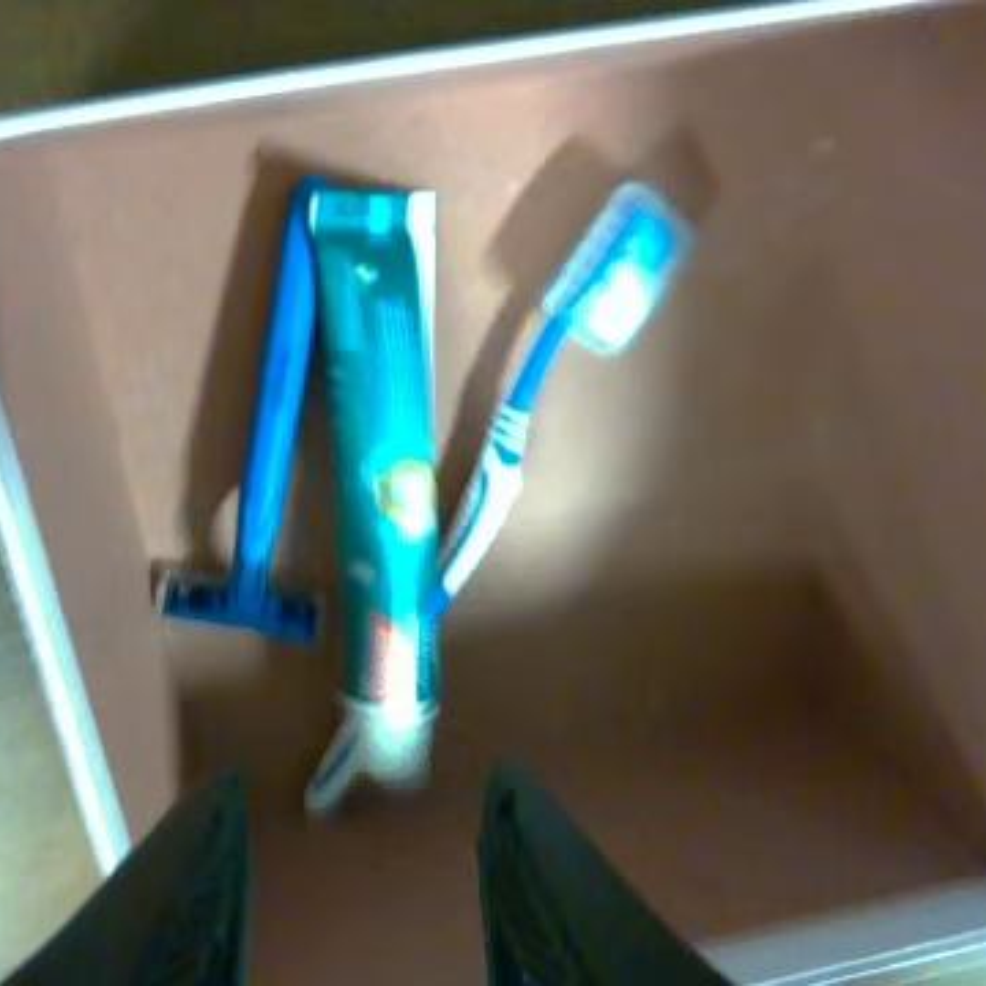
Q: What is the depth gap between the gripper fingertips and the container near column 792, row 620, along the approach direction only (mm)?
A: 153 mm more.
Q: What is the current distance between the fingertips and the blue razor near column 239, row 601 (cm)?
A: Estimated at 14.6 cm.
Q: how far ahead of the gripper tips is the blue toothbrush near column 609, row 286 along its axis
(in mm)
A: About 153 mm, forward only.
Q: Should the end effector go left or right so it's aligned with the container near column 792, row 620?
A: right
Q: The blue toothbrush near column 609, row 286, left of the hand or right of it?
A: I'd say right.
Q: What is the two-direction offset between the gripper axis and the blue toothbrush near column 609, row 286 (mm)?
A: The gripper should go 60 mm to the right and 21 mm up.
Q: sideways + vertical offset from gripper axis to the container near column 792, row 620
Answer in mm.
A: The alignment correction needed for the container near column 792, row 620 in gripper coordinates is 128 mm to the right and 79 mm down.
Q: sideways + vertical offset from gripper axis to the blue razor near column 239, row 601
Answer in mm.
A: Aligning the claw with the blue razor near column 239, row 601 in the gripper's own frame takes 34 mm to the left and 57 mm down.
